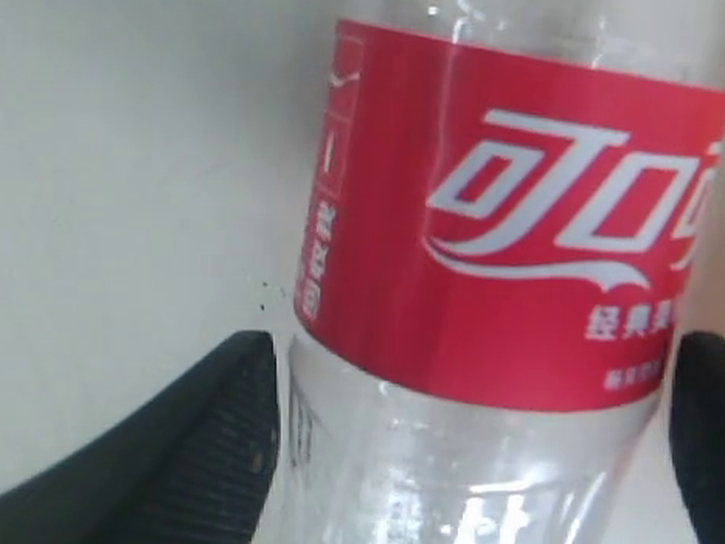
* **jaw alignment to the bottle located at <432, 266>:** 7 millimeters to the left / 27 millimeters up
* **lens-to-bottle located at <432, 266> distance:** 101 millimeters
